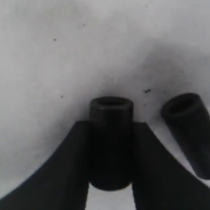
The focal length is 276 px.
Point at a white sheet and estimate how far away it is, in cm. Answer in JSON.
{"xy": [13, 30], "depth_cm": 10.4}
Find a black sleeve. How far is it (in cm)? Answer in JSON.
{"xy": [111, 113], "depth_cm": 10.0}
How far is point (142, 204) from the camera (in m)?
0.092
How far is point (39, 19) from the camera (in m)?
0.105
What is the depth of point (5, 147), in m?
0.112
